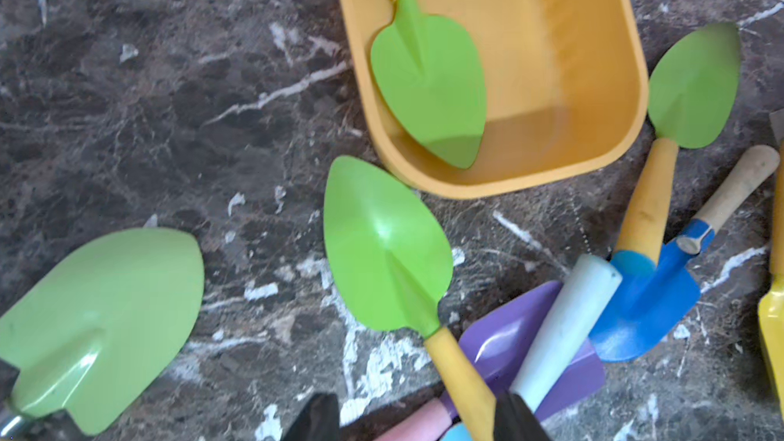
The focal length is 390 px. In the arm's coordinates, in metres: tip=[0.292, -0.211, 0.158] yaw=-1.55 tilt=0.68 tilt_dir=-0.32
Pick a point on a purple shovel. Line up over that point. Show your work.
Purple shovel: at (496, 340)
Going straight down, the gripper lands at: (352, 323)
Gap right in the picture ≈ 0.087 m
Gap up in the picture ≈ -0.011 m
Picture right, in the arm's axes = (cos(yaw), sin(yaw)) = (cos(-1.55), sin(-1.55)) = (0.021, -1.000)
Picture up, in the arm's axes = (-sin(yaw), cos(yaw)) = (1.000, 0.021)
Move = gap right * picture right + gap up * picture up = 0.087 * (0.021, -1.000) + (-0.011) * (1.000, 0.021) = (-0.009, -0.087) m
Goal = tip + move = (0.292, -0.211) + (-0.009, -0.087) = (0.283, -0.298) m
Distance to move = sqrt((-0.009)^2 + (-0.087)^2) = 0.087 m
Already lined up (within 0.02 m)? 0.087 >= 0.02, so no
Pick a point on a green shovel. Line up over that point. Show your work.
Green shovel: at (97, 328)
Going straight down, the gripper lands at: (352, 323)
Gap right in the picture ≈ -0.131 m
Gap up in the picture ≈ 0.004 m
Picture right, in the arm's axes = (cos(yaw), sin(yaw)) = (cos(-1.55), sin(-1.55)) = (0.021, -1.000)
Picture up, in the arm's axes = (-sin(yaw), cos(yaw)) = (1.000, 0.021)
Move = gap right * picture right + gap up * picture up = -0.131 * (0.021, -1.000) + 0.004 * (1.000, 0.021) = (0.001, 0.131) m
Goal = tip + move = (0.292, -0.211) + (0.001, 0.131) = (0.293, -0.080) m
Distance to move = sqrt(0.001^2 + 0.131^2) = 0.131 m
Already lined up (within 0.02 m)? 0.131 >= 0.02, so no
